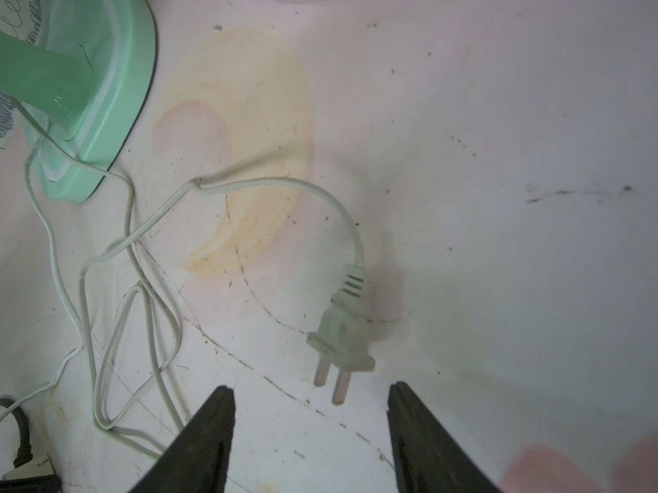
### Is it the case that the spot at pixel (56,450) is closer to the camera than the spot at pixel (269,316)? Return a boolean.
false

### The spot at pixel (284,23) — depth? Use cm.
Somewhere near 14.9 centimetres.

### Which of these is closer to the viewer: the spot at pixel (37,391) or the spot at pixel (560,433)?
The spot at pixel (560,433) is the nearer one.

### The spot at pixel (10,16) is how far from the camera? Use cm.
Roughly 29.9 centimetres.

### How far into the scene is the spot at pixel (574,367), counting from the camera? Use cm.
9.3 centimetres, roughly.

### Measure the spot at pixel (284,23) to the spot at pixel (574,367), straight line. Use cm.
Close to 18.9 centimetres.

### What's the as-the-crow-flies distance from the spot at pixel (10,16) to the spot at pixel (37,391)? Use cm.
Roughly 40.7 centimetres in a straight line.

